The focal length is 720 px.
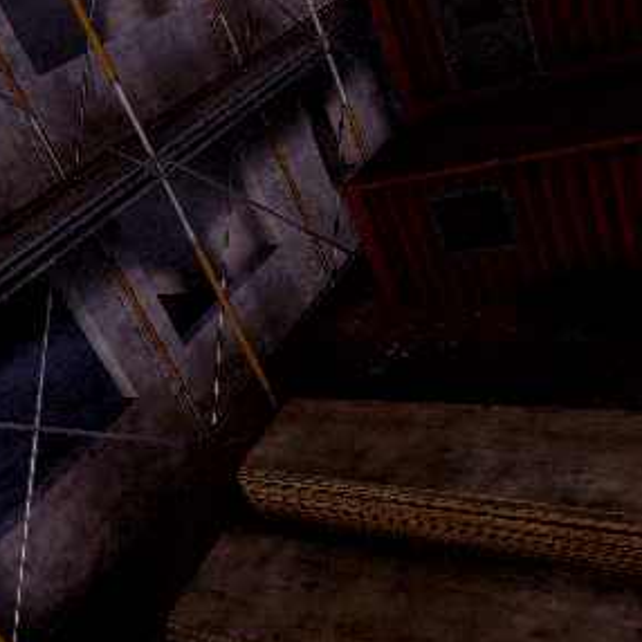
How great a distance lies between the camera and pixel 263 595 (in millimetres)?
6820

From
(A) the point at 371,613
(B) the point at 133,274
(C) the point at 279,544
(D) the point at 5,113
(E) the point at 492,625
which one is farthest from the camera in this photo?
(B) the point at 133,274

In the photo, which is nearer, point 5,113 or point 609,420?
point 609,420

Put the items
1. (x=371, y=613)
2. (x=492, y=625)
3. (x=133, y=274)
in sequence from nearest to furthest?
(x=492, y=625) < (x=371, y=613) < (x=133, y=274)

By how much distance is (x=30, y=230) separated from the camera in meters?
6.83

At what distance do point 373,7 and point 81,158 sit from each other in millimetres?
5121

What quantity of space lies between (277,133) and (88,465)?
634 centimetres

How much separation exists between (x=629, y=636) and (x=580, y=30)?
25.4ft

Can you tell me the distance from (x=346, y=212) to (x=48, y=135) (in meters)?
6.60

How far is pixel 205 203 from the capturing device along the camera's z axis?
507 inches

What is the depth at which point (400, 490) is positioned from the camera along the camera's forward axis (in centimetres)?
672

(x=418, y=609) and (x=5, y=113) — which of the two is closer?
(x=418, y=609)

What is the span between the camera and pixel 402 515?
687 cm

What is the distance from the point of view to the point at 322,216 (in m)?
13.0

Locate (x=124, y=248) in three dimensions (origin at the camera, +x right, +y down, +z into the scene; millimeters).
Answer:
(-2606, -968, 9203)

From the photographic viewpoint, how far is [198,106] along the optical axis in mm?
9308

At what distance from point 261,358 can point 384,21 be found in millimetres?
5514

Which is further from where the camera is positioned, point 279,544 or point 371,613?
point 279,544

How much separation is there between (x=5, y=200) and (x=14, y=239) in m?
1.35

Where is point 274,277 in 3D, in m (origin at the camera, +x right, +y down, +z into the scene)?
(-0.81, -0.74, 11.83)

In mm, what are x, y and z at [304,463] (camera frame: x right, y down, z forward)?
(-210, 1467, 7498)

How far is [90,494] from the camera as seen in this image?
28.4 ft

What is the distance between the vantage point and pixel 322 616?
6403mm
